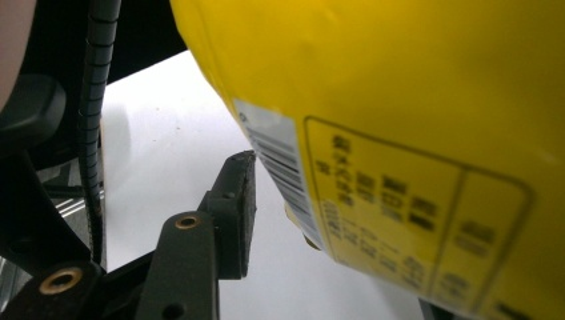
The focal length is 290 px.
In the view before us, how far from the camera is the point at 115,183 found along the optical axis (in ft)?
0.783

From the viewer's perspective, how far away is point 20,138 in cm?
20.7

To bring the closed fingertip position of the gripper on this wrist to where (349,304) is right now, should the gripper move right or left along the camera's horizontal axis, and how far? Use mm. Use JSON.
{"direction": "right", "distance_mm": 26}

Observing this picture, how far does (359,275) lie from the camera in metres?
0.154

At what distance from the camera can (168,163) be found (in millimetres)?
239

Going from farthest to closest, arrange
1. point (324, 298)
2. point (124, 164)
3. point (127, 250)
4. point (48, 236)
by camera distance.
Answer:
point (48, 236)
point (124, 164)
point (127, 250)
point (324, 298)

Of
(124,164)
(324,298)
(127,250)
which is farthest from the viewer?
(124,164)

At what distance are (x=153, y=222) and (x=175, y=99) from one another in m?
0.139

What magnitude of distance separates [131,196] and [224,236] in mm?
179

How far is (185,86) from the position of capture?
0.304 metres

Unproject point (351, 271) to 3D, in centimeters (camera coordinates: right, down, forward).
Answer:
(3.7, 6.0, 15.6)

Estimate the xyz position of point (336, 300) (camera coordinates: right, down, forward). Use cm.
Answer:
(2.8, 7.3, 14.9)

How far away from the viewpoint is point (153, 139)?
263mm

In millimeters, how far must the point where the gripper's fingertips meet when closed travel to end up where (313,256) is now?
73

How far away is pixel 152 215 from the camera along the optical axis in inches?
8.24

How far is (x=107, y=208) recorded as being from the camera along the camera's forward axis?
0.223 meters

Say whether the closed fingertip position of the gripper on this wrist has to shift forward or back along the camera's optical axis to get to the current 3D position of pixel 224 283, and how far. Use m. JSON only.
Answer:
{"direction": "forward", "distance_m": 0.055}

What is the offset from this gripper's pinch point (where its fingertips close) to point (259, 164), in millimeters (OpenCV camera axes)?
(-26, -3, 103)

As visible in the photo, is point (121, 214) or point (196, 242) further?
point (121, 214)

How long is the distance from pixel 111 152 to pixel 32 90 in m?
0.074

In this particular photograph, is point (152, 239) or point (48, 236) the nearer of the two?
point (152, 239)

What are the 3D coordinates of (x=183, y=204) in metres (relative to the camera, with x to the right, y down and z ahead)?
(-0.071, 0.033, 0.209)

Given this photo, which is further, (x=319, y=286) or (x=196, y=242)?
(x=319, y=286)

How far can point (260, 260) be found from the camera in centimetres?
17.1

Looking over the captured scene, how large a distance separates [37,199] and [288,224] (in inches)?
10.71

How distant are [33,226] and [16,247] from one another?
0.102 feet
